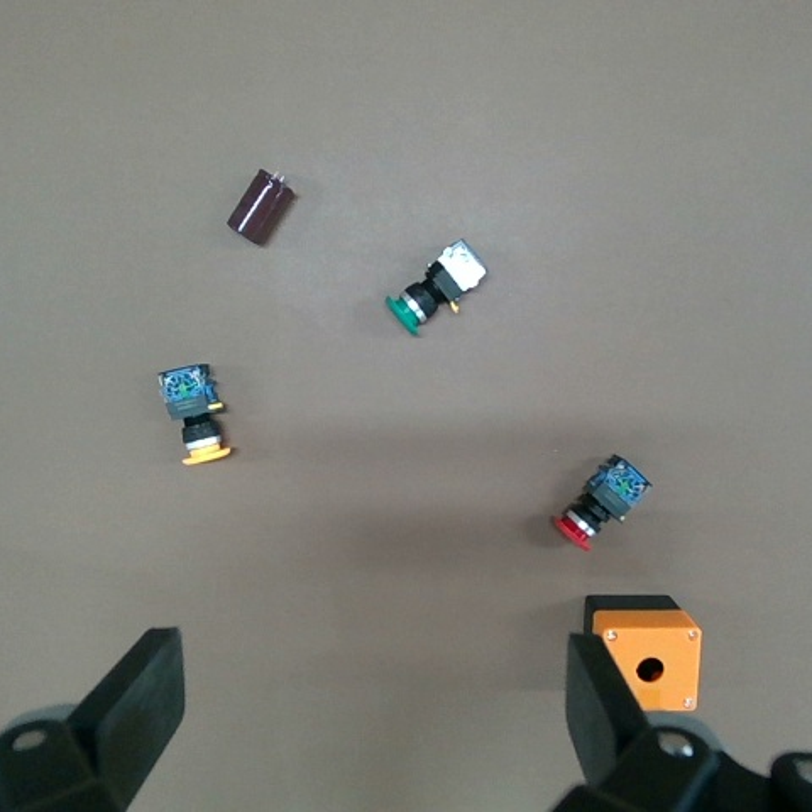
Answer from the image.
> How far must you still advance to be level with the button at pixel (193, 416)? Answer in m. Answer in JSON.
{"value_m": 0.369}
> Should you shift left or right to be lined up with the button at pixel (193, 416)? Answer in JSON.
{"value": "left"}
